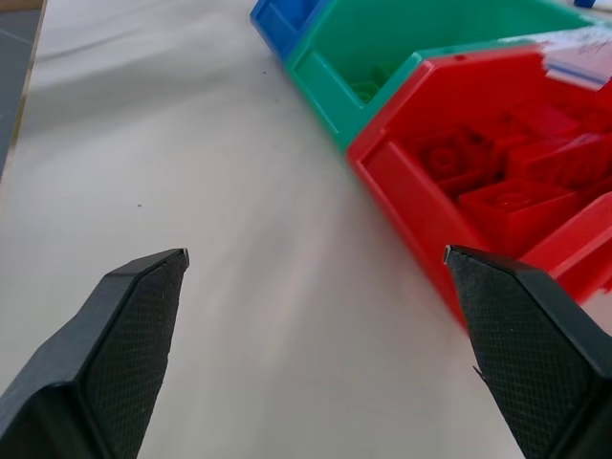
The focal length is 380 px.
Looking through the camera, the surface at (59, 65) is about 366 millimetres away.
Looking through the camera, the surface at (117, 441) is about 62 millimetres away.
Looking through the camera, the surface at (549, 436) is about 63 millimetres away.
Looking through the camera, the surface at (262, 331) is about 179 millimetres away.
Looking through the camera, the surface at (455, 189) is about 200 millimetres away.
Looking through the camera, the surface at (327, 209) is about 233 millimetres away.
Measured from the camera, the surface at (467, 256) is 94 millimetres away.
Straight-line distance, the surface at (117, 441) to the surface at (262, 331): 118 millimetres.
